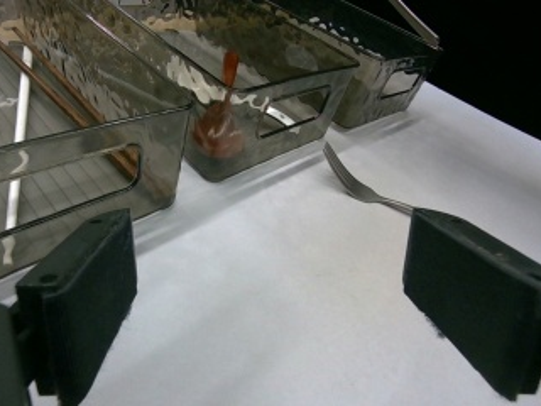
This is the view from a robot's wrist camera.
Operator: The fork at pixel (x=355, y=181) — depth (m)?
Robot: Looks like 0.311 meters.
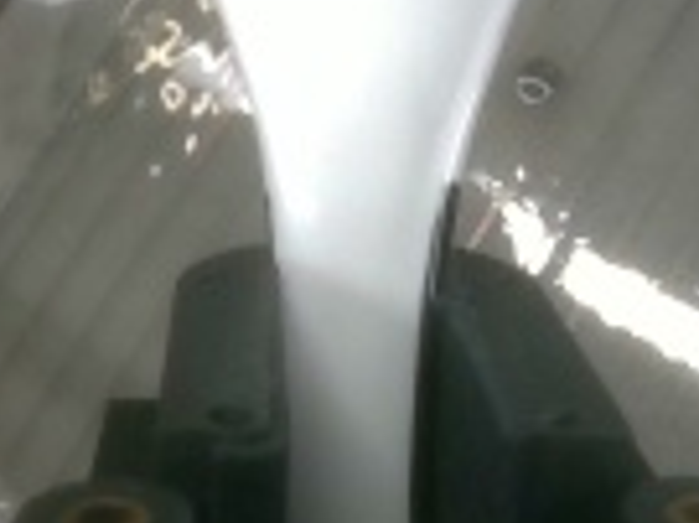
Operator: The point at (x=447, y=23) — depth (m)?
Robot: Looks like 0.079 meters.
